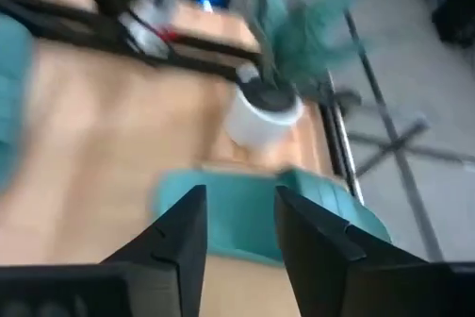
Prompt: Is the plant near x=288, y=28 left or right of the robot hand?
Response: right

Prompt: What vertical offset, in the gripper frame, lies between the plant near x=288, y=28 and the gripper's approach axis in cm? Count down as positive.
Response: -5.6

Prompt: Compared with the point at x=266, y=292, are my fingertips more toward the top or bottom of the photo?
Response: top

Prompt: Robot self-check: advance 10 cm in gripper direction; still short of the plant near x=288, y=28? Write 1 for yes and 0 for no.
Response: 1

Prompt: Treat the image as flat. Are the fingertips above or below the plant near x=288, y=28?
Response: below

